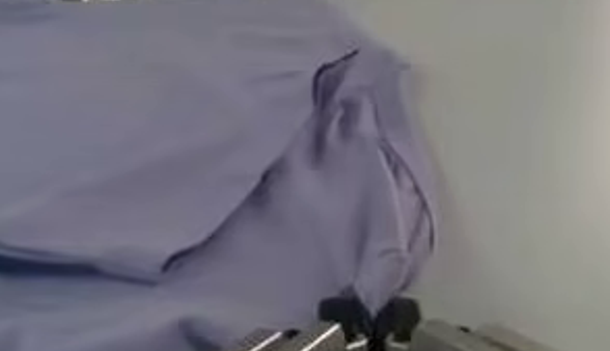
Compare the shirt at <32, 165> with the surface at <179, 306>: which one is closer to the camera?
The closer one is the surface at <179, 306>.

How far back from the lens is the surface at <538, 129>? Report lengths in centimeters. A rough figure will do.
Around 32 centimeters.

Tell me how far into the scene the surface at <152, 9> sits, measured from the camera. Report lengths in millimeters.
It's 441 millimeters away.

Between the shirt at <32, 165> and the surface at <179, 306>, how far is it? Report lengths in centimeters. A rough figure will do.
Approximately 10 centimeters.

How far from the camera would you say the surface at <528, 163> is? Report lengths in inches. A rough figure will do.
The surface at <528, 163> sits about 12 inches away.

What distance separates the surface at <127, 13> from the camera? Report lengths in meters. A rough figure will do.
It's about 0.44 meters away.

